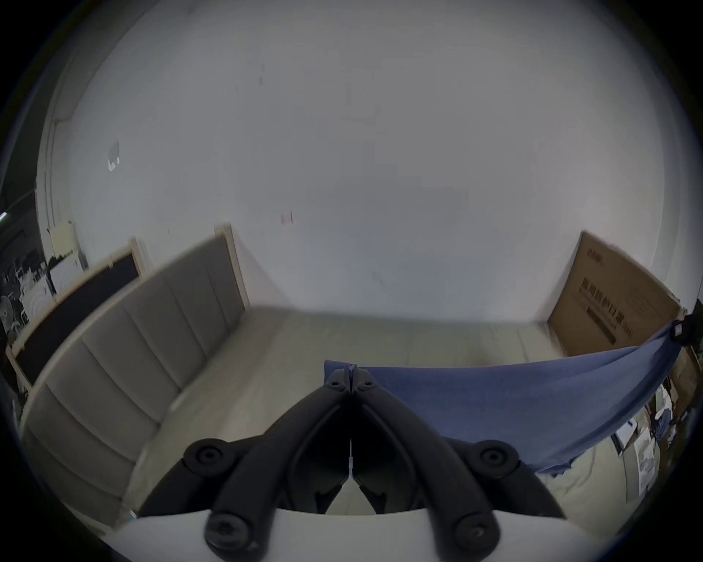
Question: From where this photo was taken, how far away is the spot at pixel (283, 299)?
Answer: 86.8 cm

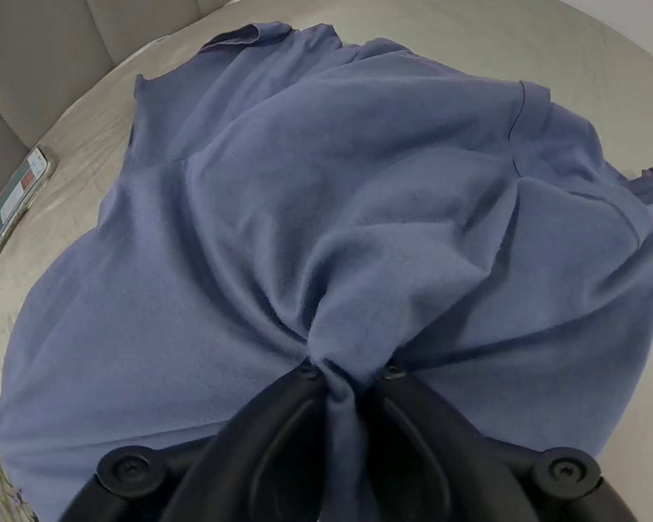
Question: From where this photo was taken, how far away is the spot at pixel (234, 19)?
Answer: 27.7 cm

